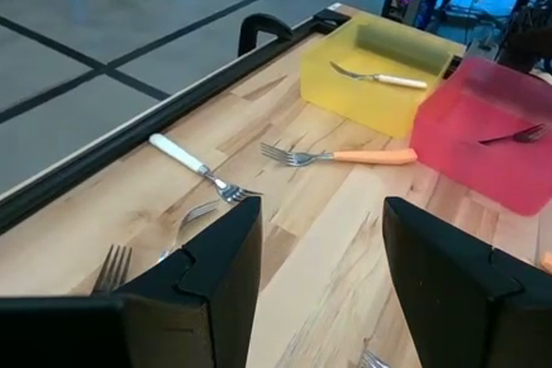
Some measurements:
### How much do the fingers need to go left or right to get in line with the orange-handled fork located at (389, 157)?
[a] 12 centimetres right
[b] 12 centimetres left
[a] 12 centimetres right

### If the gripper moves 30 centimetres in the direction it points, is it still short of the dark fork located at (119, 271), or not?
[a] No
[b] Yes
[a] No

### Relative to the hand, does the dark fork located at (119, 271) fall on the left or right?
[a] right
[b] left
[b] left

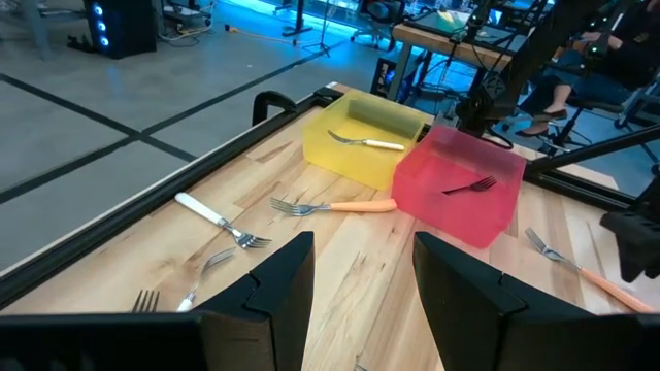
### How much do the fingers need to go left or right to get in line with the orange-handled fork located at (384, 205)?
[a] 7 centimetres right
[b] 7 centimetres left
[a] 7 centimetres right

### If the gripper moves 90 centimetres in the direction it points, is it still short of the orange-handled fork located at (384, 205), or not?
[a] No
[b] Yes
[a] No

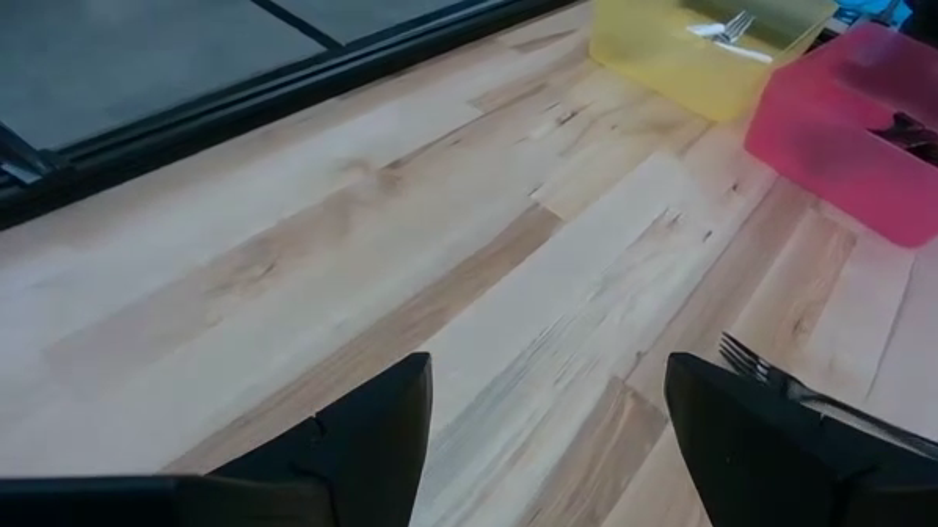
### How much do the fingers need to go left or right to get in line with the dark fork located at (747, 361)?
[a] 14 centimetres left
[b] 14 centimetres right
[b] 14 centimetres right

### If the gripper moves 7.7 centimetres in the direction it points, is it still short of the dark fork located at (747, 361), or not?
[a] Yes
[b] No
[a] Yes

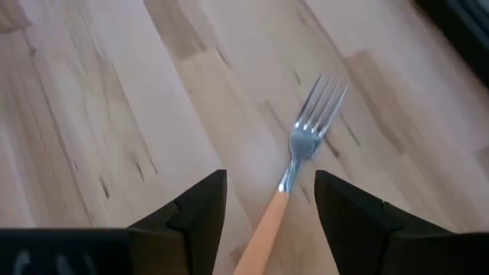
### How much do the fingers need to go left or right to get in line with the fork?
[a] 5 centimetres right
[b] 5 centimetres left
[a] 5 centimetres right

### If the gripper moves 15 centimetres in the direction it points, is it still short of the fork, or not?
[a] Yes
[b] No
[b] No

